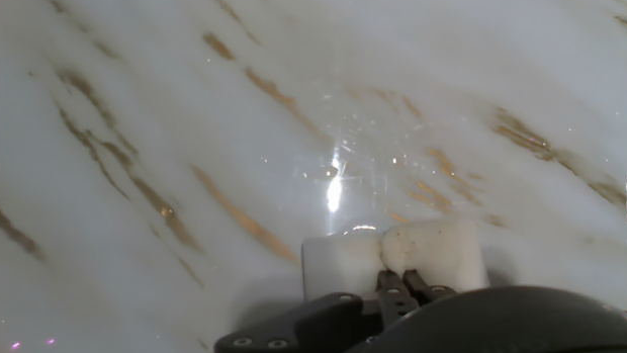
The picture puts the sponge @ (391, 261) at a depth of 0.182 m.
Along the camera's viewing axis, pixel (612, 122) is 0.243 m out.
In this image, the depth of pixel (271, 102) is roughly 0.241 m.
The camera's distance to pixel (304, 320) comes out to 0.118 m.
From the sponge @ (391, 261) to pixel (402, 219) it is 0.055 m.
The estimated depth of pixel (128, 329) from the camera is 0.223 m.
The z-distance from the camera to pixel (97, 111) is 0.239 m.
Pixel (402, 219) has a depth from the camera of 0.234 m.
